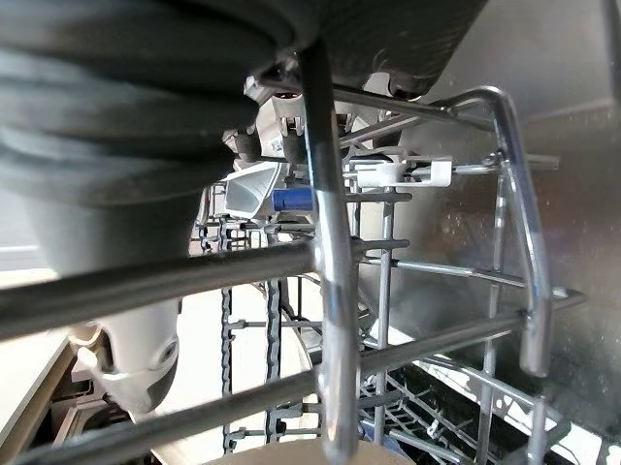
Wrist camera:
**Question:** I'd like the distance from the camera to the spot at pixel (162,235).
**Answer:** That's 72mm.

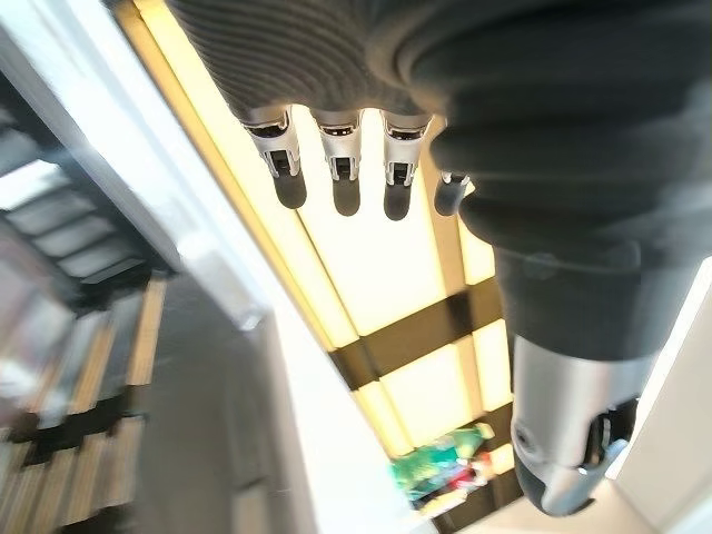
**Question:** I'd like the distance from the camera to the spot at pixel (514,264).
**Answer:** That's 63mm.

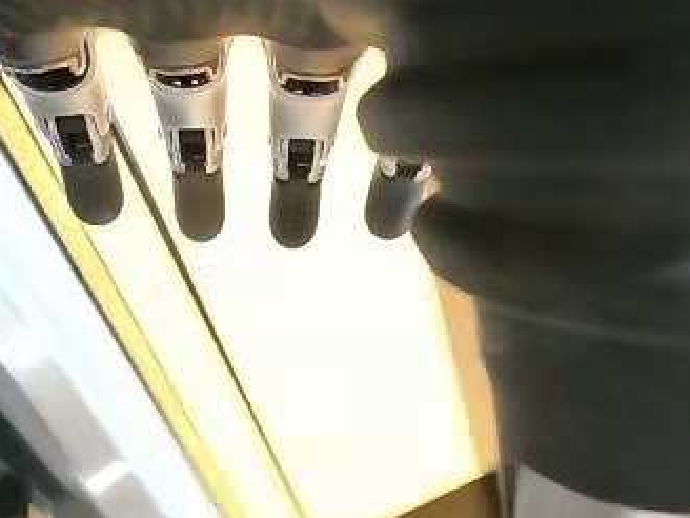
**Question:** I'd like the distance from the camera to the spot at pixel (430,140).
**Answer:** That's 64mm.

